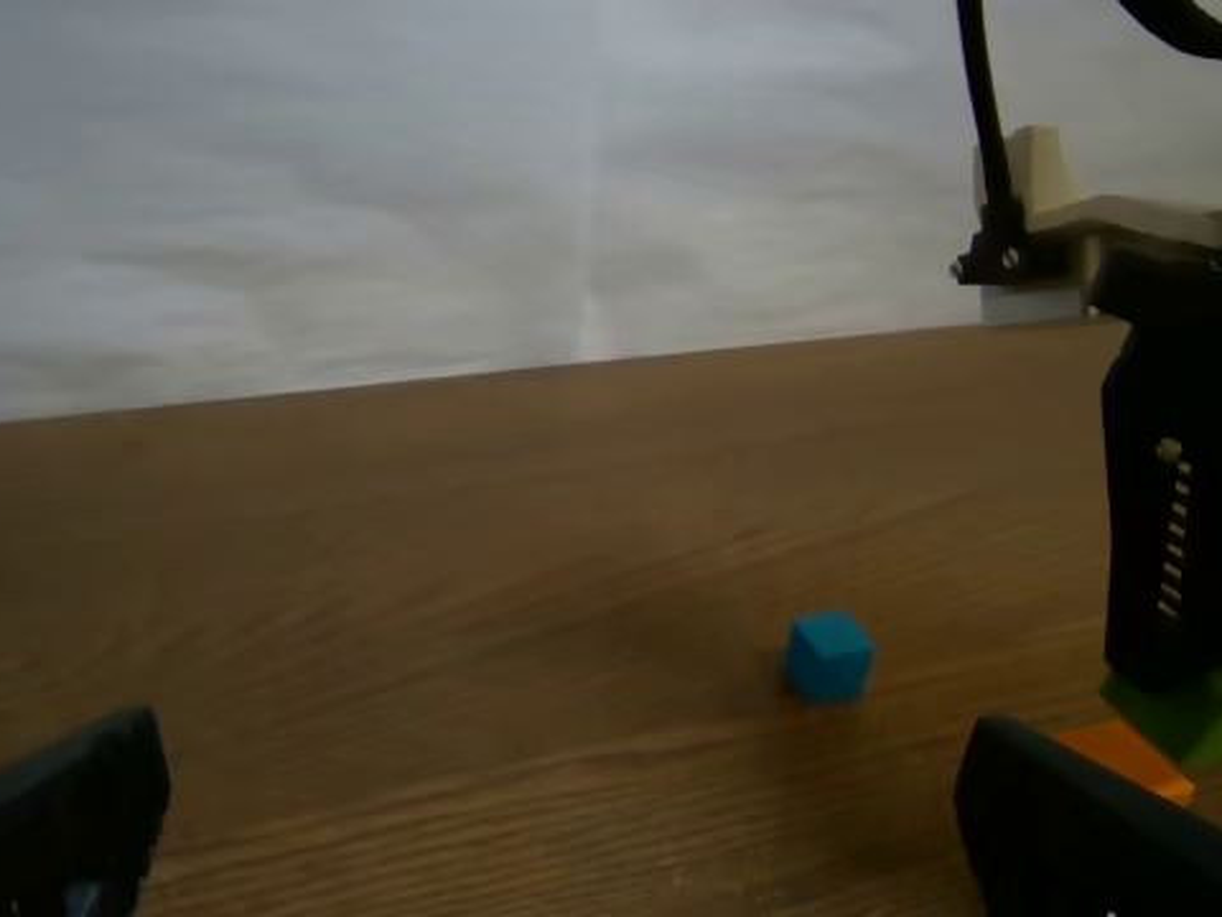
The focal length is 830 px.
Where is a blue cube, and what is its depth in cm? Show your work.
Position in the image: (826, 653)
Edges: (828, 612), (828, 704)
Size in pixels = 704 − 612 = 92 px
Real size ≈ 3.9 cm
Depth = focal length × real size / size in pixels = 830 × 3.9 / 92 = 35.2 cm
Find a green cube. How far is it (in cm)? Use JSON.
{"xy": [1213, 706], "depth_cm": 19.3}
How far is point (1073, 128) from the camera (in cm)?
73.3
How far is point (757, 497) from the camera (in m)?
0.51
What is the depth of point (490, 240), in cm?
62.0
